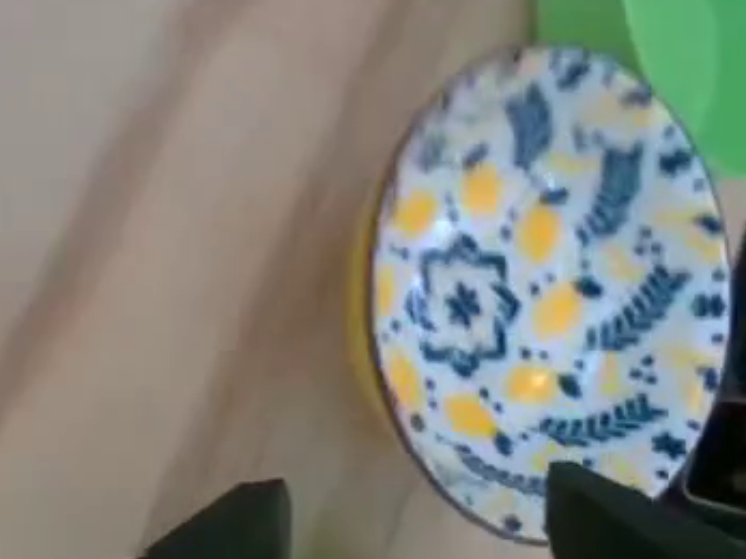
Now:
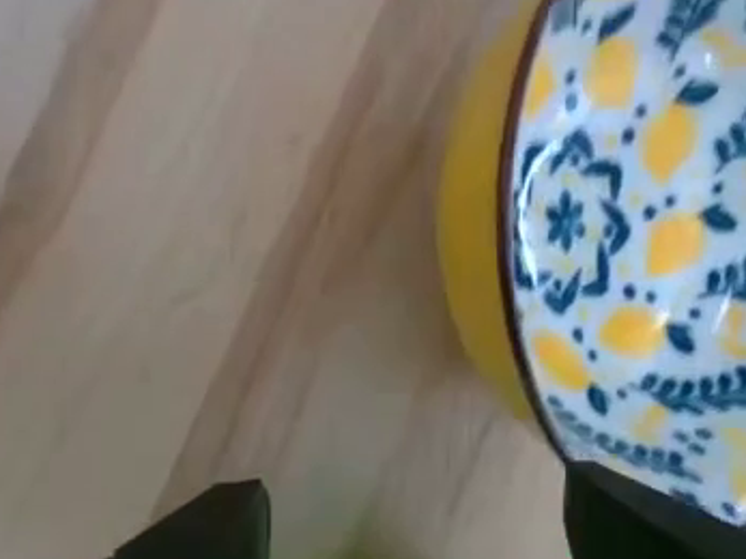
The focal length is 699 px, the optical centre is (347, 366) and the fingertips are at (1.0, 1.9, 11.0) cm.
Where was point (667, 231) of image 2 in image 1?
[550, 302]
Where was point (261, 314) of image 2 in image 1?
[230, 371]
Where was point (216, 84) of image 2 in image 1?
[194, 206]
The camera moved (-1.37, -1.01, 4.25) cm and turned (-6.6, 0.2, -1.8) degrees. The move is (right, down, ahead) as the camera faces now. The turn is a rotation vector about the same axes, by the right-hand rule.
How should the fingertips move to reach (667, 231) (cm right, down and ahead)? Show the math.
Match in image 1: (550, 302)
Lens distortion: small
With the camera's turn undone = (550, 302) rotated by (6.6, -0.2, 1.8) degrees = (554, 226)
Shift in x = 554 − 667 = -113 px
Pixels from centre = 554 − 347 = 207 px
Depth = (focal length × move right − pixels from centre × move ahead) ÷ shift = (699 × (-1.37) − 207 × 4.25) ÷ (-113) = (-957.63 − 879.75) ÷ (-113) = -1837.38 ÷ (-113) = 16.3 cm
Right of the camera = (x − centre x) × depth ÷ focal length = (667 − 347) × 16.3 ÷ 699 = 7.5 cm
Down from the camera = (y − centre y) × depth ÷ focal length = (231 − 366) × 16.3 ÷ 699 = -3.1 cm
Offset = (right, down, depth) − fingertips = (7.5, -3.1, 16.3) − (1.0, 1.9, 11.0) = (6.5, -5.0, 5.3) cm
If I closed now, would that point be between the fingertips? no
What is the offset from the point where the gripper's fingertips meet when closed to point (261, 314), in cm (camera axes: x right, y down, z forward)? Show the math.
Match in image 1: (230, 371)
Lens distortion: small
With the camera's turn undone = (230, 371) rotated by (6.6, -0.2, 1.8) degrees = (228, 286)
Shift in x = 228 − 261 = -33 px
Pixels from centre = 228 − 347 = -119 px
Depth = (focal length × move right − pixels from centre × move ahead) ÷ shift = (699 × (-1.37) − (-119) × 4.25) ÷ (-33) = (-957.63 − (-505.75)) ÷ (-33) = -451.88 ÷ (-33) = 13.7 cm
Right of the camera = (x − centre x) × depth ÷ focal length = (261 − 347) × 13.7 ÷ 699 = -1.7 cm
Down from the camera = (y − centre y) × depth ÷ focal length = (314 − 366) × 13.7 ÷ 699 = -1.0 cm
Offset = (right, down, depth) − fingertips = (-1.7, -1.0, 13.7) − (1.0, 1.9, 11.0) = (-2.7, -2.9, 2.7) cm
If I closed now, would that point be between the fingertips? no
